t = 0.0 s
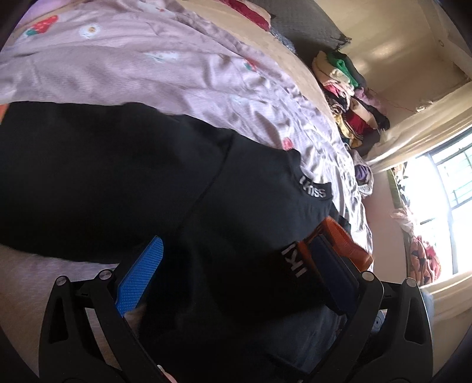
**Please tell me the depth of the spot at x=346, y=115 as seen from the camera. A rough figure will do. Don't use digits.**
one hundred thirty-seven centimetres

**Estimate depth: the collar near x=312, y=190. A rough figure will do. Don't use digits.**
thirty-one centimetres

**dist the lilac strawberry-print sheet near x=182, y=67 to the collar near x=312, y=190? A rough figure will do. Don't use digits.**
thirty centimetres

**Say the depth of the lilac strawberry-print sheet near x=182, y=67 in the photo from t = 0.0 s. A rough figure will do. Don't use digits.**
twenty-two centimetres

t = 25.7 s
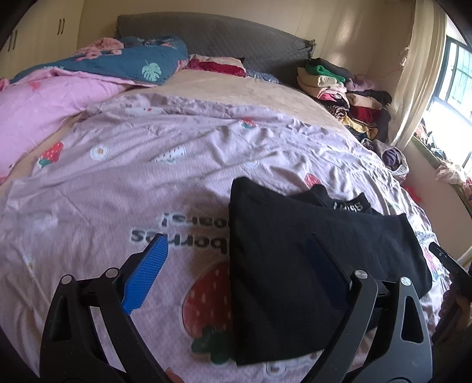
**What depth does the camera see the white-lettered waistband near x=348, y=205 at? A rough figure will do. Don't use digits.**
thirty-one centimetres

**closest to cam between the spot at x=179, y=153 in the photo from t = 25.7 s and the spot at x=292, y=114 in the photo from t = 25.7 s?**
the spot at x=179, y=153 in the photo from t = 25.7 s

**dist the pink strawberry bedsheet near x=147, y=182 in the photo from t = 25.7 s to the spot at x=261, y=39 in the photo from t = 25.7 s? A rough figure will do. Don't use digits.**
one hundred eighty-nine centimetres

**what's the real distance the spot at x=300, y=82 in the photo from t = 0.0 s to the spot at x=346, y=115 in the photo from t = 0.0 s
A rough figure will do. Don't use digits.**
ninety-five centimetres

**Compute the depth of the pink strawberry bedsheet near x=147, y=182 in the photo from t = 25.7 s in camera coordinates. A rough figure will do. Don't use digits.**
twenty-four centimetres

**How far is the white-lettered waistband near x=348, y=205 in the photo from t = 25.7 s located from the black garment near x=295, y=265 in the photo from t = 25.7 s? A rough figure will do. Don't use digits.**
twenty-one centimetres

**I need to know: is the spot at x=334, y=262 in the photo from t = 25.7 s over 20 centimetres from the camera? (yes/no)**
no

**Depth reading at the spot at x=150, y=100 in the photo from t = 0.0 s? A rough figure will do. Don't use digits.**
seventeen centimetres

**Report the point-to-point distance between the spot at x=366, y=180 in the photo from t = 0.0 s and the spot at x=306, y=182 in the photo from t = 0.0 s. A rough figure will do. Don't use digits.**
one hundred fifty-two centimetres

